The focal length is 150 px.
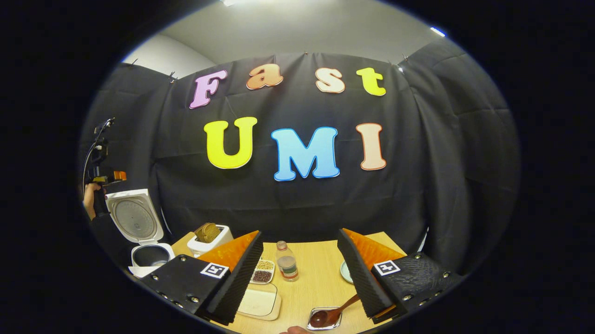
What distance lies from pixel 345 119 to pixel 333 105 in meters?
0.12

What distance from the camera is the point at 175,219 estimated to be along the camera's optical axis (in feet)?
2.27

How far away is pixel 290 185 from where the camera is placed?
737 mm

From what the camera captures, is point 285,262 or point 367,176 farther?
point 367,176

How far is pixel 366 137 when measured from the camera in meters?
0.74

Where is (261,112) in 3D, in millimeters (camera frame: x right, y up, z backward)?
(-199, 354, -732)

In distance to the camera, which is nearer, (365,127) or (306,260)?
(306,260)

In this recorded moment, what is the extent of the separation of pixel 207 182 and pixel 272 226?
1.498 ft

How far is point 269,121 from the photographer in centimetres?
73.5

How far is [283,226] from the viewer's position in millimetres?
735

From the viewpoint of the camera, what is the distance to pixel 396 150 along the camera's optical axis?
73.2 centimetres

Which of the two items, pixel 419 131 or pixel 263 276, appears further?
pixel 419 131

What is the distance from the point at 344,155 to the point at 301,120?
30.3cm

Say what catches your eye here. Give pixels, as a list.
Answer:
- dark sleeve (109, 234)

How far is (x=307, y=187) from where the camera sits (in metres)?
0.74

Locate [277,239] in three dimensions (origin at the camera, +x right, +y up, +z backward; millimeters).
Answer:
(-114, -436, -736)

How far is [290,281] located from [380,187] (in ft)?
2.23

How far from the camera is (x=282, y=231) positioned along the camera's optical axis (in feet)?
2.41
